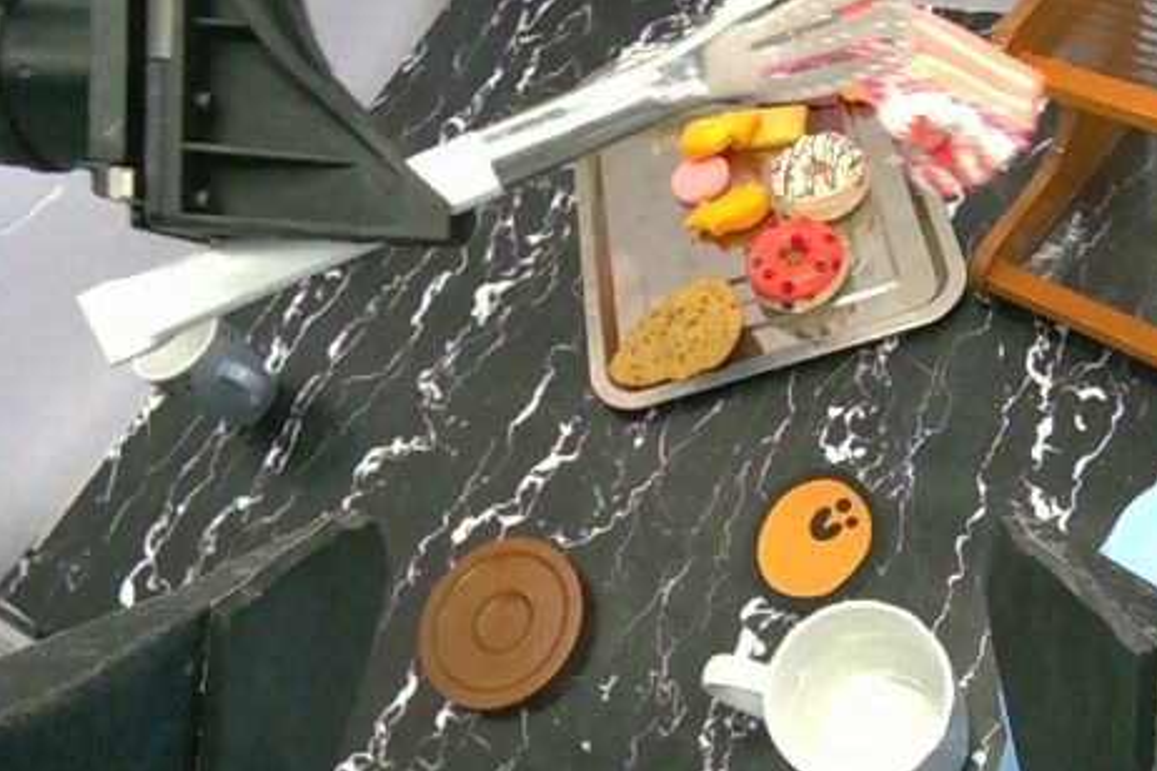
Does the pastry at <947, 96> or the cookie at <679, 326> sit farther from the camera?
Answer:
The cookie.
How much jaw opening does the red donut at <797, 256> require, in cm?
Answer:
Roughly 6.6 centimeters.
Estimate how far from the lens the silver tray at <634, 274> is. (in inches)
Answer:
Roughly 31.1 inches.
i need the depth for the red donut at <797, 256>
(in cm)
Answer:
Roughly 72.3 centimeters.
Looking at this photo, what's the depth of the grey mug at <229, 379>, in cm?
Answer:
Roughly 78.2 centimeters.
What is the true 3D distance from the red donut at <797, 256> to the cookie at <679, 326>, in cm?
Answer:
Roughly 9.1 centimeters.
